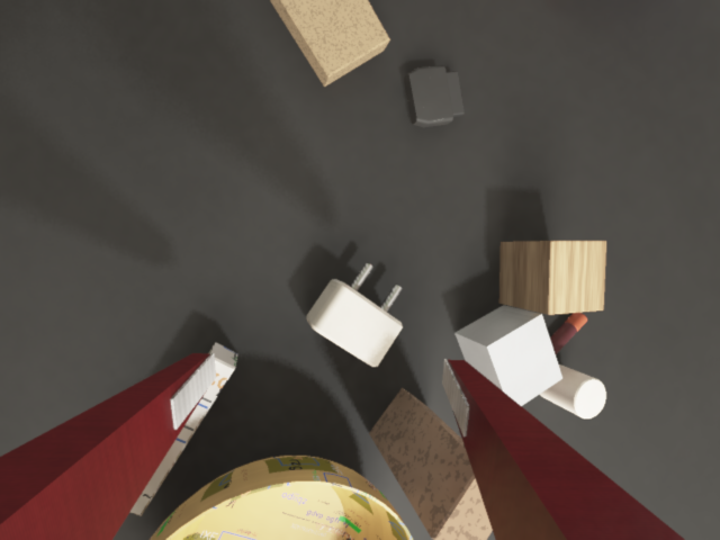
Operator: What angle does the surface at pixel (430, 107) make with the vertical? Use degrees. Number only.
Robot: 89
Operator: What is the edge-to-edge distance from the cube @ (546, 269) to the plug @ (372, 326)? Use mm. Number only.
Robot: 68
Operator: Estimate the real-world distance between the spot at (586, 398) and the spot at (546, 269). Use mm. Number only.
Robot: 83
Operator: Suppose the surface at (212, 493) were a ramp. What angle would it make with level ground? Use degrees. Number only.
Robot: 82
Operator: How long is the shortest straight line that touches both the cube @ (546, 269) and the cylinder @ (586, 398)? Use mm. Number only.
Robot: 41
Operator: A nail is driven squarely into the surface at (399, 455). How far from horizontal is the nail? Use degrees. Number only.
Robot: 0
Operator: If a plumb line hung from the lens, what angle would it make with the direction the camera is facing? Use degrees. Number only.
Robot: 17
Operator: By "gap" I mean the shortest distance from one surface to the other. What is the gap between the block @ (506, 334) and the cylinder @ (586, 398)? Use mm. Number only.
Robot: 15
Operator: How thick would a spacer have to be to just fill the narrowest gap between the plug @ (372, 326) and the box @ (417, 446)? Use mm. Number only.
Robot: 30
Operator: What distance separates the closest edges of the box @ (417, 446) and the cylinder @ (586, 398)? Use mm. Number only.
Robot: 76
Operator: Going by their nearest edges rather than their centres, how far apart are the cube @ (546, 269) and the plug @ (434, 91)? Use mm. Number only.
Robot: 73
